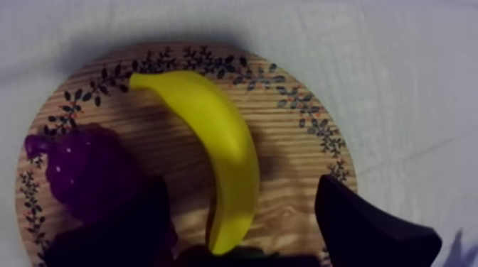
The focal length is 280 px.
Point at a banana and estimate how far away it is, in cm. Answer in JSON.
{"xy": [220, 142], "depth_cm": 18.5}
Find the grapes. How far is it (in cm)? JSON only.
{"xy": [85, 171], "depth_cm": 15.9}
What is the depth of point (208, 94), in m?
0.18
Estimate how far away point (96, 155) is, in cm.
16.2
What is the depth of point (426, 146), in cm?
27.6
